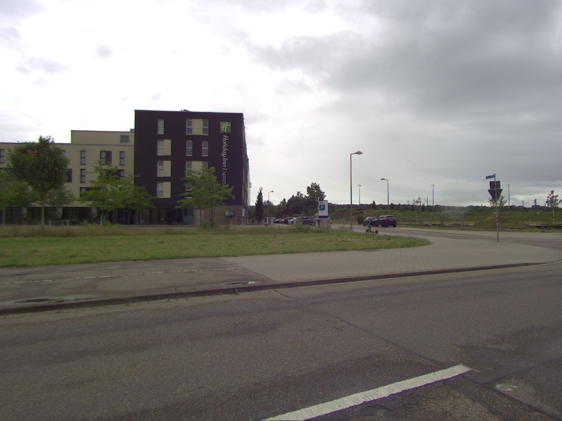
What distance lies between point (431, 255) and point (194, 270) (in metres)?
7.08

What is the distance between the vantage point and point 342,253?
10838 mm

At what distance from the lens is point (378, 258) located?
32.3 feet

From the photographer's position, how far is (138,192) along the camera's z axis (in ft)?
144

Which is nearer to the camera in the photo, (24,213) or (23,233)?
(23,233)

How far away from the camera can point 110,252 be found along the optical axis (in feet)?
37.3

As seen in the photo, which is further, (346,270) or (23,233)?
(23,233)

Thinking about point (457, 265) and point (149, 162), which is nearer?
point (457, 265)

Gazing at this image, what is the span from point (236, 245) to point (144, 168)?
41.1 m

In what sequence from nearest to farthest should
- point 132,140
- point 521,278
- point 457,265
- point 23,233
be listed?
point 521,278
point 457,265
point 23,233
point 132,140

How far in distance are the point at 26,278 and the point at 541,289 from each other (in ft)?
31.8

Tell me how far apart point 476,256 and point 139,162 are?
48.7 meters

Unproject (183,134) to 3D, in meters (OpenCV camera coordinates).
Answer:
(-14.24, -10.69, 51.06)

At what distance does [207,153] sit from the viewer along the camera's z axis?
168ft

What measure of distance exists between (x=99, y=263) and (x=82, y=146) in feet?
195

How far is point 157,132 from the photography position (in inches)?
2001

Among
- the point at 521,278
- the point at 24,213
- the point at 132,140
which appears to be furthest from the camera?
the point at 24,213

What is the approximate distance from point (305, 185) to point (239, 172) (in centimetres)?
1035

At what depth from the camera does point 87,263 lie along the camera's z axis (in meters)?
8.74

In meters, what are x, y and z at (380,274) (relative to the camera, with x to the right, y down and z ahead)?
(2.25, 1.39, 7.77)

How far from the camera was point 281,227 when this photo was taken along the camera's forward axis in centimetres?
2891

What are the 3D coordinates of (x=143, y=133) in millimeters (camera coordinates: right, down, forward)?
(-20017, -10802, 50610)

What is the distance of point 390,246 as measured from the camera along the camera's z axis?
1275cm
